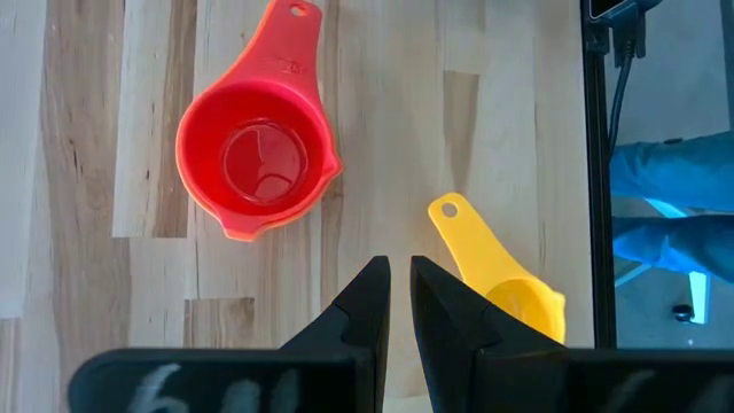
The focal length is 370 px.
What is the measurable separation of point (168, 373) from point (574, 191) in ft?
1.11

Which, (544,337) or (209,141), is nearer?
(544,337)

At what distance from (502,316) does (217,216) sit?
164 mm

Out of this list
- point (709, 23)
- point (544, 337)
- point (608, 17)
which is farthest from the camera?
point (709, 23)

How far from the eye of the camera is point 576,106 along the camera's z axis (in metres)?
0.32

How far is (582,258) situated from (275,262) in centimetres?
24.8

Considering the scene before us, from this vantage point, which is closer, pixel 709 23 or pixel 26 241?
pixel 26 241

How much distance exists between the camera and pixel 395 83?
0.928ft

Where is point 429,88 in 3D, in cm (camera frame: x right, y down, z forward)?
(4.7, -9.4, 28.9)

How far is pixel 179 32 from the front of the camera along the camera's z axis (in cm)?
25.0

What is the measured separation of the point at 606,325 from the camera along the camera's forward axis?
1.016 feet

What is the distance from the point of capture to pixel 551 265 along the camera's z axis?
302 mm

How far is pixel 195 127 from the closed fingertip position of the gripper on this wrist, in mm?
152

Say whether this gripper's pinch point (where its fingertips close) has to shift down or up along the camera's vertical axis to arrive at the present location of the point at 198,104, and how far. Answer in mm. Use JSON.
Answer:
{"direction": "up", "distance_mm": 75}

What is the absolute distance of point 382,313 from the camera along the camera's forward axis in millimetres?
71

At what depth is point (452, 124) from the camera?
291 mm

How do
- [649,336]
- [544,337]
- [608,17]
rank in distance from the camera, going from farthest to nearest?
1. [649,336]
2. [608,17]
3. [544,337]

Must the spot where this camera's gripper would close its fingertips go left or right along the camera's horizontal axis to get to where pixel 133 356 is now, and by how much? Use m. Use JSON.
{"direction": "left", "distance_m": 0.032}

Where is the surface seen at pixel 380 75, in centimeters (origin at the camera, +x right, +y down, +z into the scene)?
(0.8, -10.2, 28.0)

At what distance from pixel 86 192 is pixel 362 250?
18.1 centimetres

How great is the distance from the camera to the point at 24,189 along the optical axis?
0.22m

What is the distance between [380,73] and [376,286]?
0.757 ft

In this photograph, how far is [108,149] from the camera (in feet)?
0.77

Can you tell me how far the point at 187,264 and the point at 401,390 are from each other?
6.80 inches

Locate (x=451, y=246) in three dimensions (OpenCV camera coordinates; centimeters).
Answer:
(5.4, 2.4, 24.8)

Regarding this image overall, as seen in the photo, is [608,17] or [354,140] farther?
[608,17]

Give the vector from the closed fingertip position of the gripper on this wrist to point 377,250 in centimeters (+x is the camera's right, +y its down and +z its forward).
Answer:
(-0.4, 1.1, 16.1)
